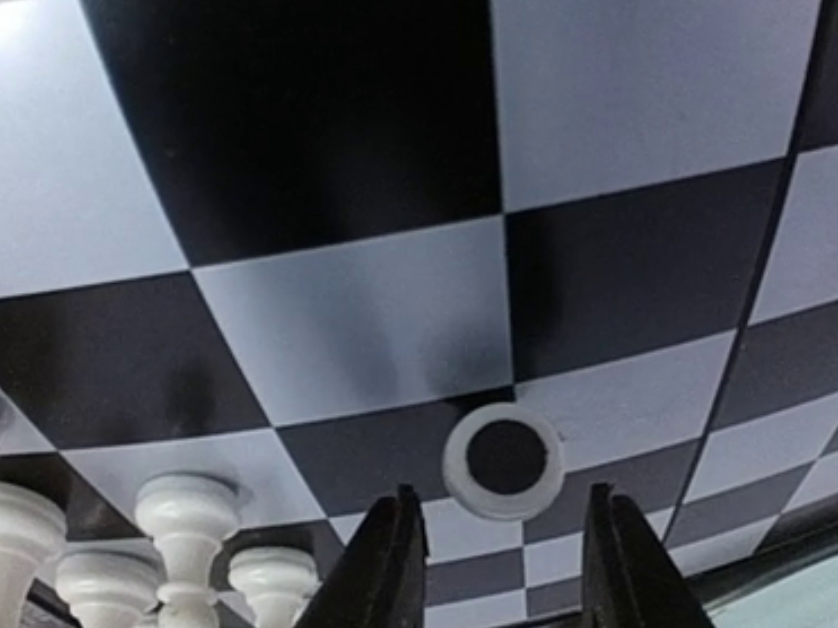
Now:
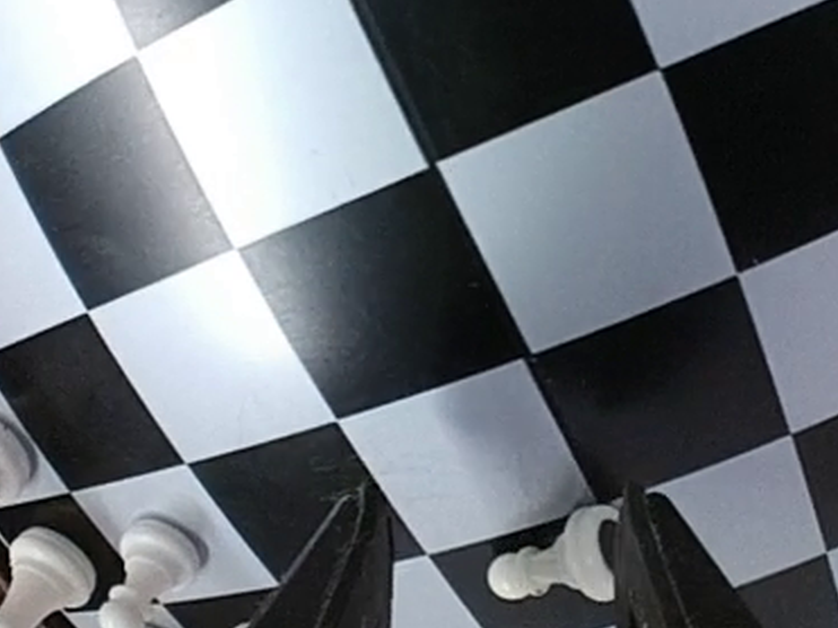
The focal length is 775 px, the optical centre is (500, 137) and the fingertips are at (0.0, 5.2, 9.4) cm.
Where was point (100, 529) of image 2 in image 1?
[98, 489]
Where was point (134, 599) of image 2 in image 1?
[197, 594]
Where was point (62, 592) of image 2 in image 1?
[37, 562]
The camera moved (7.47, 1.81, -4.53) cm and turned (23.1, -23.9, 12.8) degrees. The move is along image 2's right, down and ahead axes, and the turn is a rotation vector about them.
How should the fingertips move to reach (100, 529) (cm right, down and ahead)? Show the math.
Match in image 1: (98, 489)
Lens distortion: large, but it has little effect on this depth
Without the rotation = (98, 489) rotated by (-23.1, 23.9, -12.8) degrees = (528, 974)
Parallax in y = 974 - 529 = 445 px
Pixels from centre = 974 - 137 = 837 px
Depth = (focal length * move down - pixels from centre * move ahead) / parallax = (775 * 1.81 - 837 * (-4.53)) / 445 = (1402.75 - (-3791.61)) / 445 = 5194.36 / 445 = 11.7 cm
Right of the camera ~ -7.4 cm
Down from the camera ~ 7.2 cm
From the fingertips = (right, down, depth) - fingertips = (-7.4, 7.2, 11.7) - (0.0, 5.2, 9.4) = (-7.4, 2.0, 2.3) cm
Between the fingers? no
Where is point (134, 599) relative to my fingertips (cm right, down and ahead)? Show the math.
Match in image 1: (197, 594)
Lens distortion: large, but it has little effect on this depth
Without the rotation = (197, 594) rotated by (-23.1, 23.9, -12.8) degrees = (673, 1182)
Parallax in y = 1182 - 599 = 583 px
Pixels from centre = 1182 - 137 = 1045 px
Depth = (focal length * move down - pixels from centre * move ahead) / parallax = (775 * 1.81 - 1045 * (-4.53)) / 583 = (1402.75 - (-4733.85)) / 583 = 6136.6 / 583 = 10.5 cm
Right of the camera ~ -6.2 cm
Down from the camera ~ 7.8 cm
From the fingertips = (right, down, depth) - fingertips = (-6.2, 7.8, 10.5) - (0.0, 5.2, 9.4) = (-6.2, 2.6, 1.1) cm
Between the fingers? no
